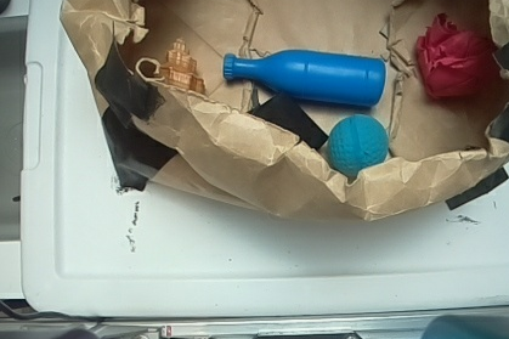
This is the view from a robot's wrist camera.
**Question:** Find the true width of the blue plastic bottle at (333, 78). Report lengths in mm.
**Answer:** ~33 millimeters

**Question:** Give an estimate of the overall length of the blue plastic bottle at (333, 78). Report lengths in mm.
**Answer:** ~110 millimeters

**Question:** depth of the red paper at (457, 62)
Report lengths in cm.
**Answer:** ~24.8 centimeters

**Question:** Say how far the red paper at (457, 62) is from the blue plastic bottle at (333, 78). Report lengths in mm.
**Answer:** ~79 millimeters

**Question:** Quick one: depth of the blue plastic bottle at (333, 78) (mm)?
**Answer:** ~272 millimeters

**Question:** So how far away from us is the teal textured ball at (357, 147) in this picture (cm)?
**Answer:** ~26.3 centimeters

